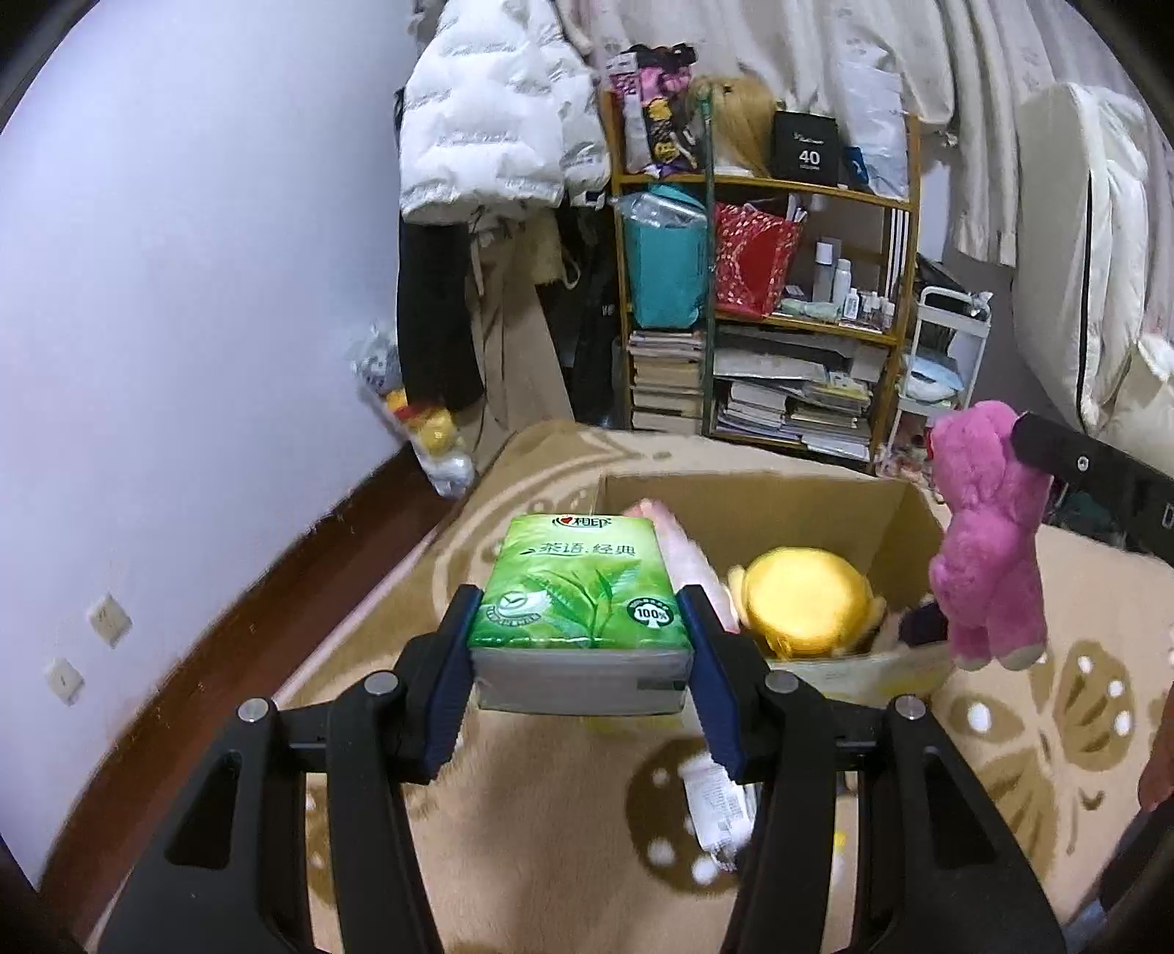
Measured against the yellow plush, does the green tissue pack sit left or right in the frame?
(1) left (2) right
(1) left
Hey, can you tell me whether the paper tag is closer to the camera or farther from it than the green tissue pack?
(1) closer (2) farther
(2) farther
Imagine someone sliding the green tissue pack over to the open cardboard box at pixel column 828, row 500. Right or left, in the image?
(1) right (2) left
(1) right
